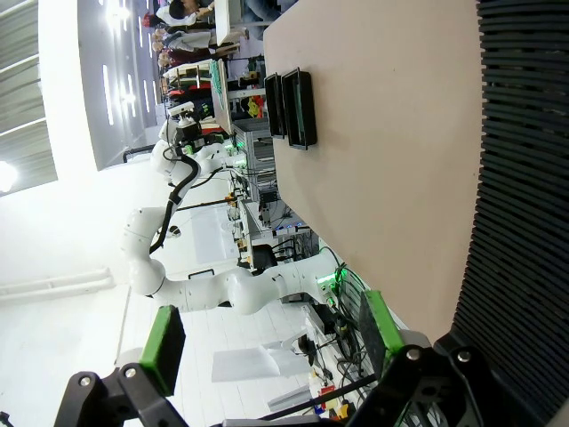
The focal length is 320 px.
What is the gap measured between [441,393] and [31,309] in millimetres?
5273

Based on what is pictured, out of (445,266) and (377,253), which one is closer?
(445,266)

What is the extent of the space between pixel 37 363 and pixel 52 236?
174.0 centimetres

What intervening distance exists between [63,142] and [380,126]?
4097mm

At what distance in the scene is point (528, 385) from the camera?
0.225 meters

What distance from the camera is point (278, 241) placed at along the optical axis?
3.444 metres

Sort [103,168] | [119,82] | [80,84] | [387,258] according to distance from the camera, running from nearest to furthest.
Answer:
[387,258]
[80,84]
[103,168]
[119,82]

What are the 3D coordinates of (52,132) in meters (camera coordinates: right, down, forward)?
(-2.863, -1.079, 3.144)

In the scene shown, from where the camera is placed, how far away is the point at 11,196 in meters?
3.214

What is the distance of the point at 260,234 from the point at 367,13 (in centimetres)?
280.3

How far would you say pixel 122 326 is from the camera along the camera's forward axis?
3468 millimetres

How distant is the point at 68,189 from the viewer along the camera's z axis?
3.494 metres

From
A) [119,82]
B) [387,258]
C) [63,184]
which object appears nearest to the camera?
[387,258]

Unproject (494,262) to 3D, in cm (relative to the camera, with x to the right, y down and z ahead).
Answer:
(20.9, 4.3, 27.3)

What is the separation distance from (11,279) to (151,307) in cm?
247.6

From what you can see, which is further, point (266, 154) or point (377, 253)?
point (266, 154)

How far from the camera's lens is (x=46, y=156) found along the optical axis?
3.261m

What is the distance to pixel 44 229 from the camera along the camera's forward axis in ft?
11.624

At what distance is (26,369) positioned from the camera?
102.42 inches

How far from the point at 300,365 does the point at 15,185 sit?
4316 millimetres

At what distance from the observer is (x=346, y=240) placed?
2.213 ft

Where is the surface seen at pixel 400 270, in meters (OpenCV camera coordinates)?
(0.184, 0.082, 0.488)

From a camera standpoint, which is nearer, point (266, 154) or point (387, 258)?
point (387, 258)
